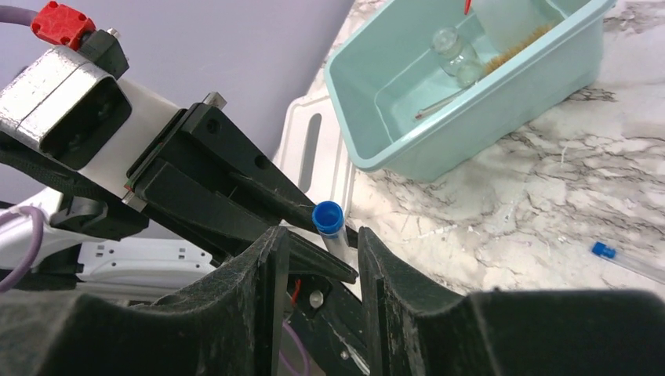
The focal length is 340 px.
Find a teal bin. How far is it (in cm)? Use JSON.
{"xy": [387, 78], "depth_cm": 53.7}
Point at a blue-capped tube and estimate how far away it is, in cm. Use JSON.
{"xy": [326, 215], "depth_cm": 13.6}
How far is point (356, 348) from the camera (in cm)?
49.5
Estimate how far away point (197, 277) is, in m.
0.500
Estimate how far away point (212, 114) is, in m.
0.179
